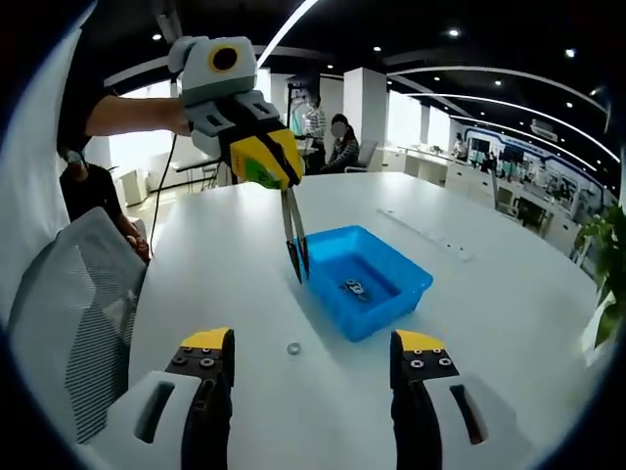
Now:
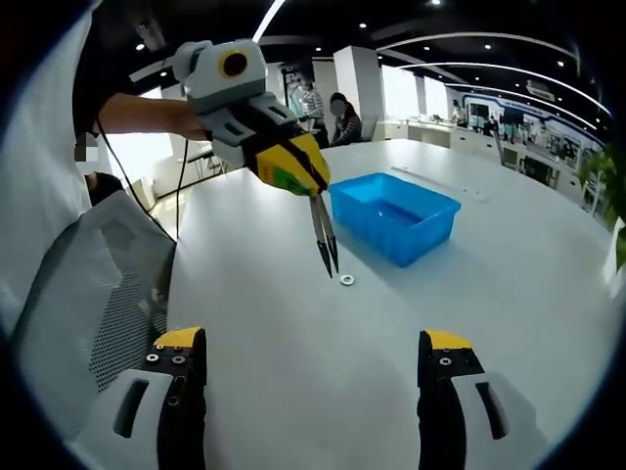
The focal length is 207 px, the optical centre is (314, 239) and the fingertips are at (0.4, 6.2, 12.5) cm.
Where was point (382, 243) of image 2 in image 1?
[338, 314]
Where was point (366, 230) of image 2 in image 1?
[325, 294]
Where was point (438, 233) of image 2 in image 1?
[401, 309]
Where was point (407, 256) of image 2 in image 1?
[359, 334]
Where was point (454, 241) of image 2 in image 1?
[420, 312]
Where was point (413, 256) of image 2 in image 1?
[368, 331]
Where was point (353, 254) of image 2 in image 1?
[306, 316]
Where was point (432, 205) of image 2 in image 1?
[404, 274]
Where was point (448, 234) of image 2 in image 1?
[413, 307]
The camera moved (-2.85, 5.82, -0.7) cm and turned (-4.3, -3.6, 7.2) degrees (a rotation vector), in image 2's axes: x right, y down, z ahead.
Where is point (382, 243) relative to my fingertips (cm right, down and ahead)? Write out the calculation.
Same point in image 1: (338, 314)
Lens distortion: too large to triangulate
Depth by eye ≈ 23.4 cm
Right of the camera ≈ 8.1 cm
Down from the camera ≈ 0.5 cm
From the fingertips = (right, down, depth) - fingertips = (8.1, 0.5, 23.4) - (0.4, 6.2, 12.5) = (7.7, -5.7, 10.9) cm
Between the fingers? no
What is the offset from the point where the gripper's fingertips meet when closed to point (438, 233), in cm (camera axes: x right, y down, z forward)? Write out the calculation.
Same point in image 1: (401, 309)
Lens distortion: too large to triangulate
Depth by eye ≈ 21.9 cm
Right of the camera ≈ 15.1 cm
Down from the camera ≈ -0.7 cm
From the fingertips = (right, down, depth) - fingertips = (15.1, -0.7, 21.9) - (0.4, 6.2, 12.5) = (14.7, -6.9, 9.4) cm
Between the fingers? no
